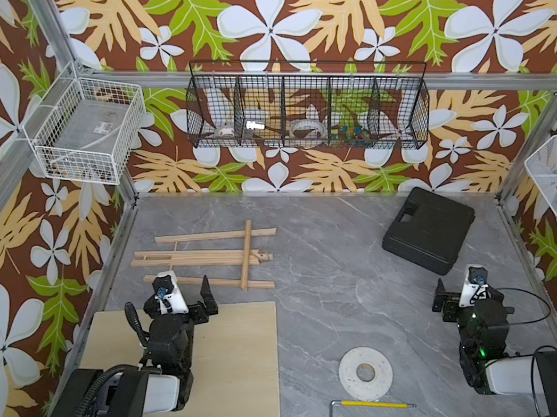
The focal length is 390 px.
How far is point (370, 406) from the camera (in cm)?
83.7
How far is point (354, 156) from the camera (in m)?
1.16
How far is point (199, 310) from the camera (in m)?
0.80
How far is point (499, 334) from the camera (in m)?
0.69
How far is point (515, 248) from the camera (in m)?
1.14
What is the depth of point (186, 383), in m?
0.69
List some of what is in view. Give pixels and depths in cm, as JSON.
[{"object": "black plastic case", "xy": [428, 222], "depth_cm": 109.6}, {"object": "yellow handled hex key", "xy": [340, 402], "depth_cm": 83.7}, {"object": "white tape roll", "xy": [359, 389], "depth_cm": 85.4}]
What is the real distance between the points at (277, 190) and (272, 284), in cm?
37.5
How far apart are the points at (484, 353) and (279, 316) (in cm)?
46.4
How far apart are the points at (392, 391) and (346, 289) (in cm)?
27.2
